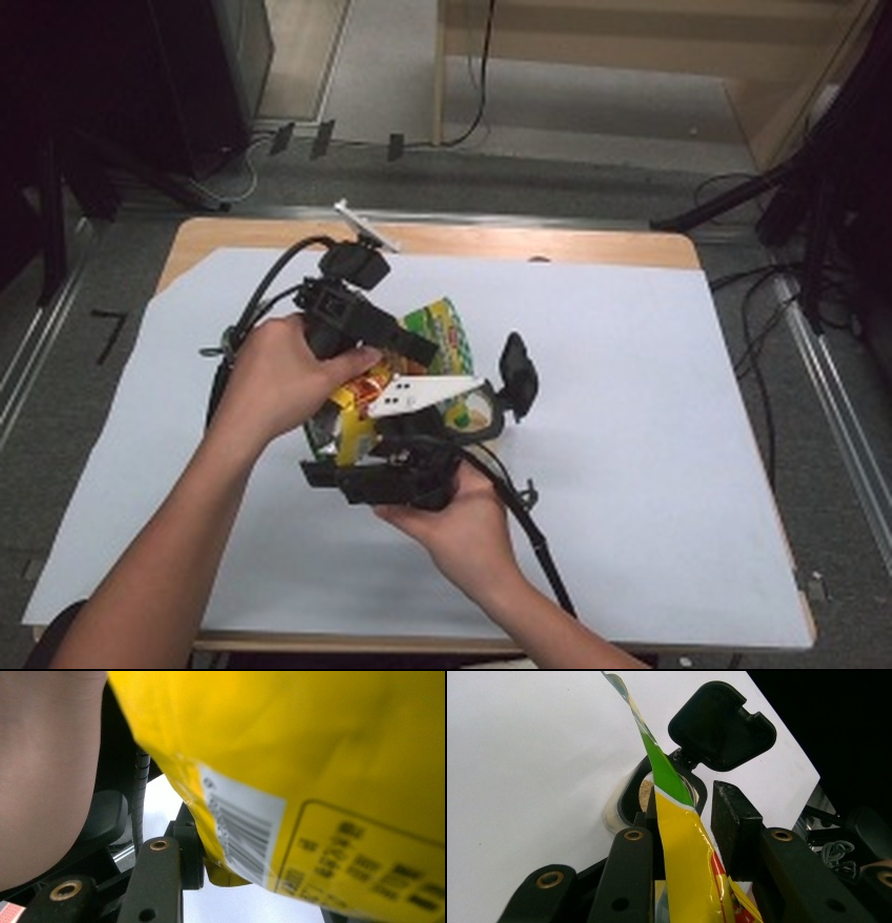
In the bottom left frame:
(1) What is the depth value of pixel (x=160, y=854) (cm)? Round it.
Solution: ~8 cm
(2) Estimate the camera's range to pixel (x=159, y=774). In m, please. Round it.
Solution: ~0.40 m
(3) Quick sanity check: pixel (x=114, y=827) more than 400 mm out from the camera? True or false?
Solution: false
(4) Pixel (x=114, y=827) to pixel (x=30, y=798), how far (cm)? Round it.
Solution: ~11 cm
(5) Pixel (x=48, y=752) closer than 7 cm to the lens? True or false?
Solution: false
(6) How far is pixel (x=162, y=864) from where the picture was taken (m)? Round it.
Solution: ~0.07 m
